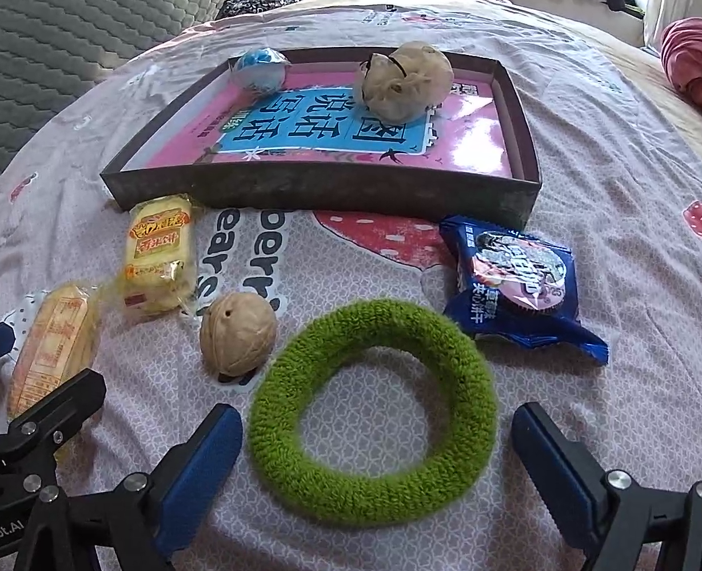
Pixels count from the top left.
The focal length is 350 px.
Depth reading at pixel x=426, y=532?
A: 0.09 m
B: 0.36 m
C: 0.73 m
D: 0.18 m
A
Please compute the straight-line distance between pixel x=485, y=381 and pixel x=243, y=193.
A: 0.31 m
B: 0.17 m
B
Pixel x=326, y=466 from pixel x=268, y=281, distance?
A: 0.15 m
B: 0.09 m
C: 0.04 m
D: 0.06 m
B
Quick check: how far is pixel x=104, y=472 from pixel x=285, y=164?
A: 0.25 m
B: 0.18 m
B
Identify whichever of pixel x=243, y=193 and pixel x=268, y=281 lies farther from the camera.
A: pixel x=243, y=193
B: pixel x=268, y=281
A
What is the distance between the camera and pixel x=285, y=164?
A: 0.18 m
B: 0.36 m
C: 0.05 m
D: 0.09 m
A
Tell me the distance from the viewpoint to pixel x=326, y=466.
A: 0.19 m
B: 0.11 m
B
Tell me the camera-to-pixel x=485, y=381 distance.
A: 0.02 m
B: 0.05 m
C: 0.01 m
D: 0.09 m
D
